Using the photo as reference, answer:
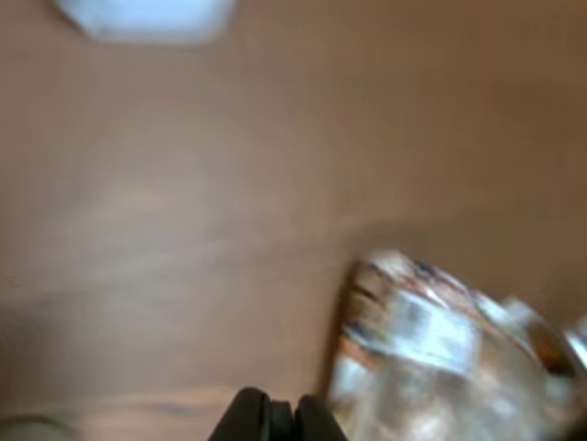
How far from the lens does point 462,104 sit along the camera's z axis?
472 millimetres

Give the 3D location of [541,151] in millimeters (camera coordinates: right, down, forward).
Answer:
(205, -58, 499)

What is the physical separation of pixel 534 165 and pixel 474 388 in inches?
7.86

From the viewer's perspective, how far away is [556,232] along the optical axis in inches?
19.47

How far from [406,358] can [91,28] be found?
0.282m

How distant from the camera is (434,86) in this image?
463 millimetres

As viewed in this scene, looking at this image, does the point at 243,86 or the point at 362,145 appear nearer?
the point at 243,86

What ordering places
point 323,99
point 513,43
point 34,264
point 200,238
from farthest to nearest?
1. point 513,43
2. point 323,99
3. point 200,238
4. point 34,264

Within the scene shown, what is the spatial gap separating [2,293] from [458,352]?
0.913ft

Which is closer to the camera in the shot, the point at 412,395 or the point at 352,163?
the point at 412,395

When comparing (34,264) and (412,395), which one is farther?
(412,395)

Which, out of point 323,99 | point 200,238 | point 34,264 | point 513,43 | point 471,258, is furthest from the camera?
point 513,43

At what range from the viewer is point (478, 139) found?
47.4 centimetres

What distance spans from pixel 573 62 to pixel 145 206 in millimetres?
392

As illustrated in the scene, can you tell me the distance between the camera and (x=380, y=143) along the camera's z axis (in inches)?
17.28

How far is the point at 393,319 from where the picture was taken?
1.253ft

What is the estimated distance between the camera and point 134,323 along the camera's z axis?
359 millimetres

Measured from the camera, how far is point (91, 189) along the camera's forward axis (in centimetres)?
35.8

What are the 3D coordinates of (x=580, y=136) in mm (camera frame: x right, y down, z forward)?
(246, -72, 517)

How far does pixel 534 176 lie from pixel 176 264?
300 millimetres

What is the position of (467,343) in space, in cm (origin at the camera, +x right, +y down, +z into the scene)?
(11.3, 8.0, 39.3)

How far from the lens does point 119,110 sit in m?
0.369

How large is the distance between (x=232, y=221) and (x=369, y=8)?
19.6cm
